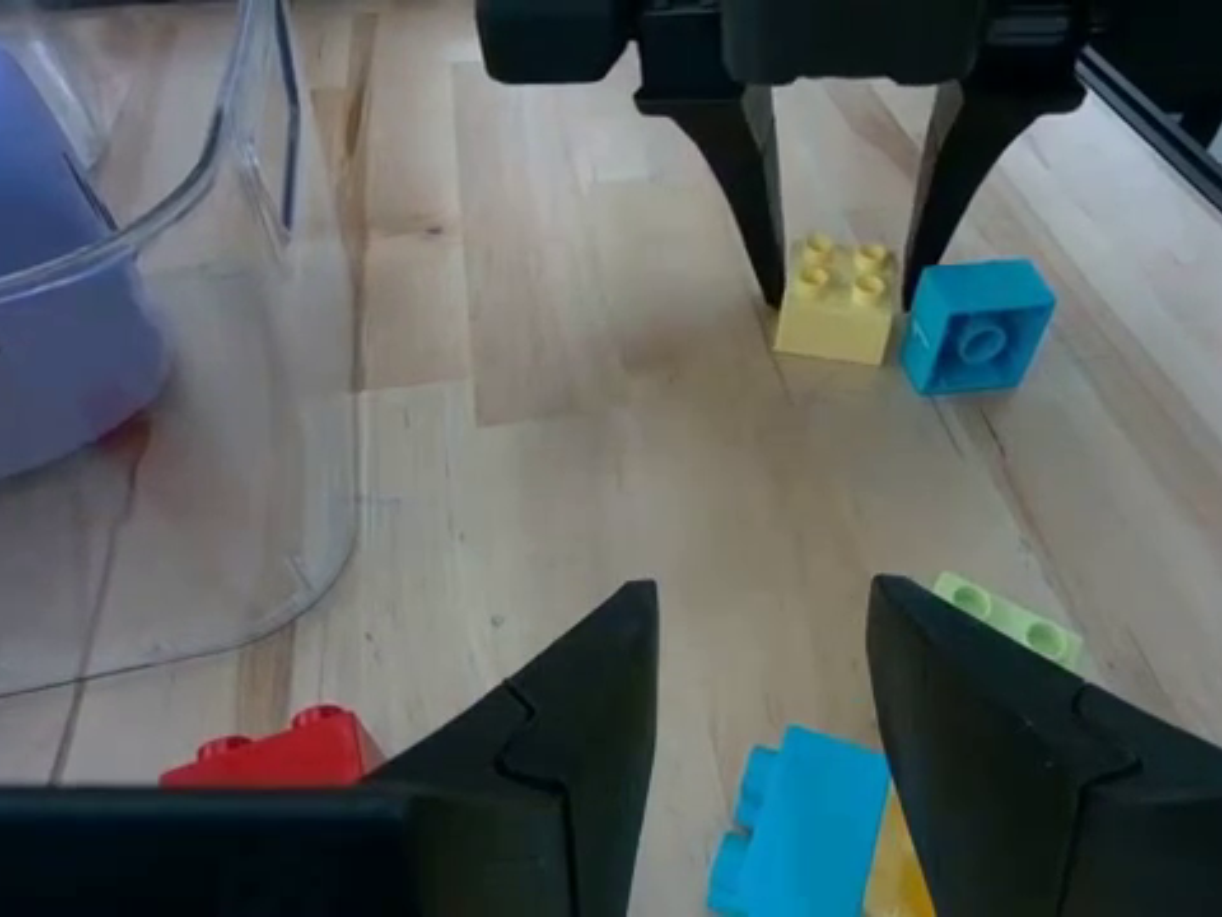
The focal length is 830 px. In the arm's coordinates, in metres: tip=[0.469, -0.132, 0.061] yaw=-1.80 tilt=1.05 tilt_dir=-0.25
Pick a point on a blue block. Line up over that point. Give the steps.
Blue block: at (983, 304)
Where the gripper would land: (732, 797)
Gap right in the picture ≈ 0.067 m
Gap up in the picture ≈ 0.117 m
Picture right, in the arm's axes = (cos(yaw), sin(yaw)) = (cos(-1.80), sin(-1.80)) = (-0.227, -0.974)
Picture up, in the arm's axes = (-sin(yaw), cos(yaw)) = (0.974, -0.227)
Move = gap right × picture right + gap up × picture up = 0.067 × (-0.227, -0.974) + 0.117 × (0.974, -0.227) = (0.099, -0.092) m
Target = tip + move = (0.469, -0.132) + (0.099, -0.092) = (0.568, -0.224) m
Distance to move = √(0.099² + (-0.092)²) = 0.135 m
Lined up before the move (within 0.02 m)? 0.135 ≥ 0.02, so no
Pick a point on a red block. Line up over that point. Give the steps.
Red block: at (322, 752)
Where the gripper would land: (732, 797)
Gap right in the picture ≈ -0.072 m
Gap up in the picture ≈ -0.003 m
Picture right, in the arm's axes = (cos(yaw), sin(yaw)) = (cos(-1.80), sin(-1.80)) = (-0.227, -0.974)
Picture up, in the arm's axes = (-sin(yaw), cos(yaw)) = (0.974, -0.227)
Move = gap right × picture right + gap up × picture up = -0.072 × (-0.227, -0.974) + (-0.003) × (0.974, -0.227) = (0.013, 0.071) m
Target = tip + move = (0.469, -0.132) + (0.013, 0.071) = (0.482, -0.061) m
Distance to move = √(0.013² + 0.071²) = 0.072 m
Lined up before the move (within 0.02 m)? 0.072 ≥ 0.02, so no
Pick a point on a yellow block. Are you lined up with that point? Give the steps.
Yellow block: at (836, 317)
Where the gripper would land: (732, 797)
Gap right in the picture ≈ 0.032 m
Gap up in the picture ≈ 0.129 m
Picture right, in the arm's axes = (cos(yaw), sin(yaw)) = (cos(-1.80), sin(-1.80)) = (-0.227, -0.974)
Picture up, in the arm's axes = (-sin(yaw), cos(yaw)) = (0.974, -0.227)
Move = gap right × picture right + gap up × picture up = 0.032 × (-0.227, -0.974) + 0.129 × (0.974, -0.227) = (0.118, -0.060) m
Target = tip + move = (0.469, -0.132) + (0.118, -0.060) = (0.587, -0.192) m
Distance to move = √(0.118² + (-0.060)²) = 0.132 m
Lined up (within 0.02 m)? 0.132 ≥ 0.02, so no
